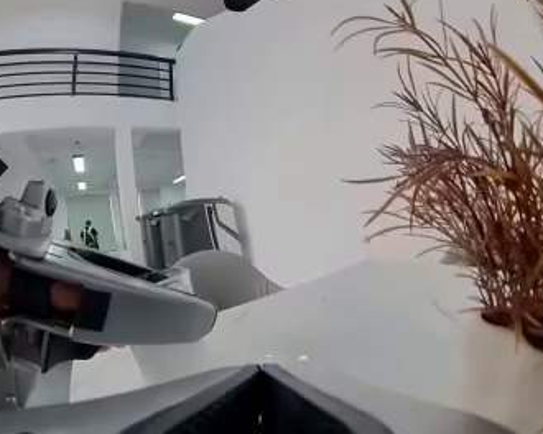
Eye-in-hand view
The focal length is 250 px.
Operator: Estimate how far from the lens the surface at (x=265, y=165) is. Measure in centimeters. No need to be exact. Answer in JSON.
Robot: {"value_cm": 226}
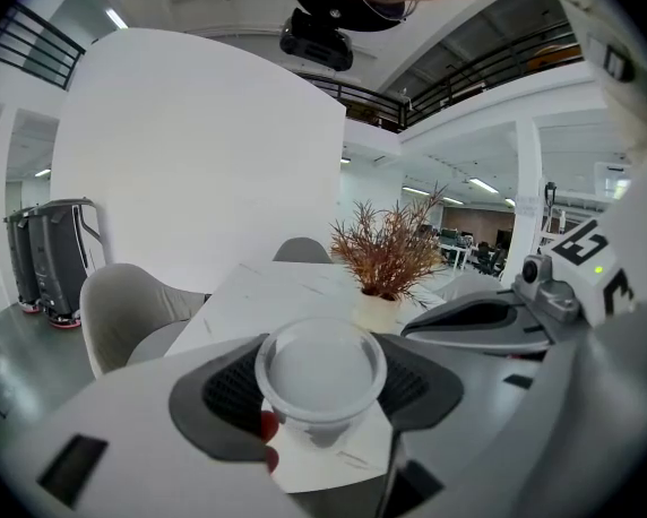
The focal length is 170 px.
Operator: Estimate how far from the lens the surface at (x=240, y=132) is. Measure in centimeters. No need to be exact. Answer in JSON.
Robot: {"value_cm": 94}
